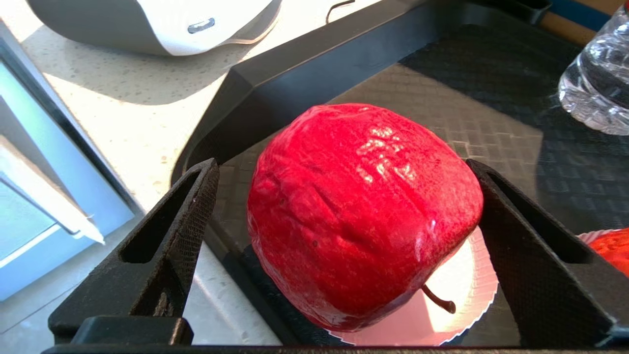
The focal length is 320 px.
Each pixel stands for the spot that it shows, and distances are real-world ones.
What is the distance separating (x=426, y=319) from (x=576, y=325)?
73mm

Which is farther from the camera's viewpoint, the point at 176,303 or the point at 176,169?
the point at 176,169

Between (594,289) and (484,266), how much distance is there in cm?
8.7

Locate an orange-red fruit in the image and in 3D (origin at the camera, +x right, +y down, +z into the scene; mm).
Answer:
(612, 250), at (109, 26, 115)

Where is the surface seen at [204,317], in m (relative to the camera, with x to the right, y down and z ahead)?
(-0.048, 0.060, 0.138)

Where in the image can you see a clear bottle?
(597, 84)

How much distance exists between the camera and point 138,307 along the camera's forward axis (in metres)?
0.06

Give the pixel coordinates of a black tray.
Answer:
[304,64]

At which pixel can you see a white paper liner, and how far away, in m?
(467,305), 0.139 m

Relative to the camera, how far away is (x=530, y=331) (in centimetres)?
8.1

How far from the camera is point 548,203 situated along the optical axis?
17.4cm

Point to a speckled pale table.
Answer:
(132, 113)

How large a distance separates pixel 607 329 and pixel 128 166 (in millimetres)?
206

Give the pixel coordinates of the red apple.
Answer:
[363, 211]

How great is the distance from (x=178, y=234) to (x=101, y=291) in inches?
0.84

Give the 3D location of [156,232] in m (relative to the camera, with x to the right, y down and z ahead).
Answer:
(-0.043, 0.015, 0.087)

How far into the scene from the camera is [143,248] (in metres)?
0.08

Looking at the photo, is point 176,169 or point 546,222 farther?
point 176,169

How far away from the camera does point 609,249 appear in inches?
4.58

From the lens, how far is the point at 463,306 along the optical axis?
13.9cm

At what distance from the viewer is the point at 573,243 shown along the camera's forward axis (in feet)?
0.26

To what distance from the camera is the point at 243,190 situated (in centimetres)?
17.0

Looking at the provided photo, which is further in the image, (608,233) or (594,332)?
(608,233)
